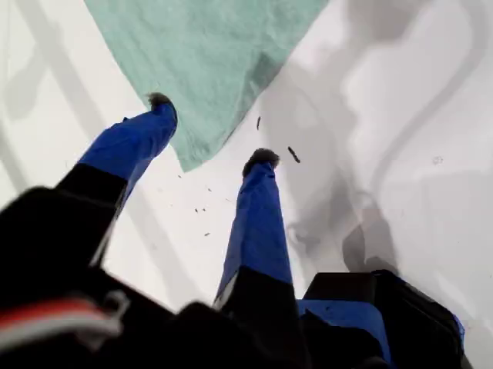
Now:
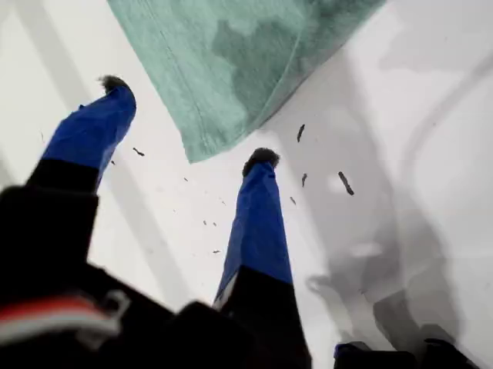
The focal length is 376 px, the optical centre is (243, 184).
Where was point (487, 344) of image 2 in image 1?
[419, 267]
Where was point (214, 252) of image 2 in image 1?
[205, 235]
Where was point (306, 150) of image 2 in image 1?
[265, 133]
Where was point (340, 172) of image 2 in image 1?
[288, 147]
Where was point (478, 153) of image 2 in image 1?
[378, 113]
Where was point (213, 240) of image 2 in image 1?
[204, 224]
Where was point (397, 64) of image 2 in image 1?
[316, 62]
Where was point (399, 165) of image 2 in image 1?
[330, 132]
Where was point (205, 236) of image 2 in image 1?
[194, 222]
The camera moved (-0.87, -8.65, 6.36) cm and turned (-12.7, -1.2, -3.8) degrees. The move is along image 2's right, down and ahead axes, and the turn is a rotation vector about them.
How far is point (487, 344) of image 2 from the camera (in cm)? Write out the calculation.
Same point in image 1: (419, 267)
Lens distortion: small
Without the rotation = (419, 267) rotated by (12.7, 1.2, 3.8) degrees = (421, 194)
Disparity in y = 194 - 344 = -150 px
Pixels from centre = 194 - 184 = 10 px
Depth = (focal length * move down - pixels from centre * move ahead) / disparity = (376 * (-8.65) - 10 * 6.36) / (-150) = (-3252.4 - 63.6) / (-150) = -3316 / (-150) = 22.1 cm
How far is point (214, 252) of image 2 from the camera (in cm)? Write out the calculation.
Same point in image 1: (205, 235)
Lens distortion: small
Without the rotation = (205, 235) rotated by (12.7, 1.2, 3.8) degrees = (213, 149)
Disparity in y = 149 - 252 = -103 px
Pixels from centre = 149 - 184 = -35 px
Depth = (focal length * move down - pixels from centre * move ahead) / disparity = (376 * (-8.65) - (-35) * 6.36) / (-103) = (-3252.4 - (-222.6)) / (-103) = -3029.8 / (-103) = 29.4 cm
